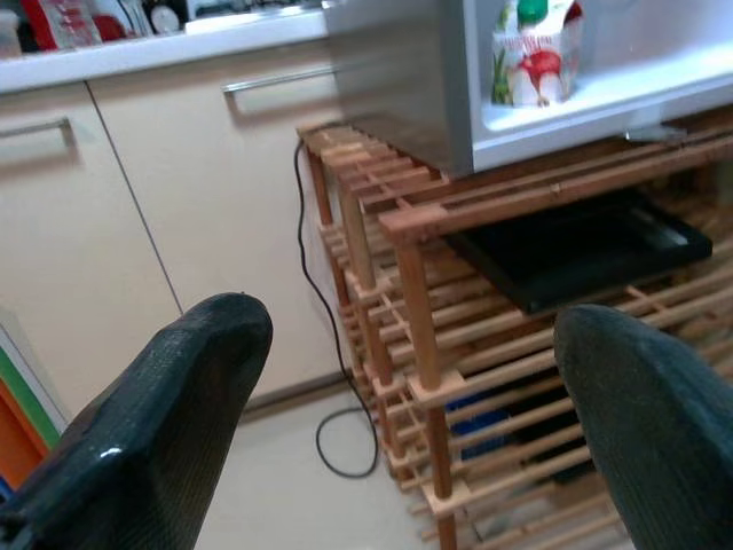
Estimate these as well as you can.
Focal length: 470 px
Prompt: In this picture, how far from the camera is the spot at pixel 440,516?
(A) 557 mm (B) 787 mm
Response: A

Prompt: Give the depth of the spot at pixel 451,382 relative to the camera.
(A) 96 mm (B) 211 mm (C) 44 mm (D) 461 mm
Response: D

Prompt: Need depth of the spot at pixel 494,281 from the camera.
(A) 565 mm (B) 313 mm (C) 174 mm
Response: A

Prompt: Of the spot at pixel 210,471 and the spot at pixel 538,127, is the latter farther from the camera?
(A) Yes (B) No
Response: A

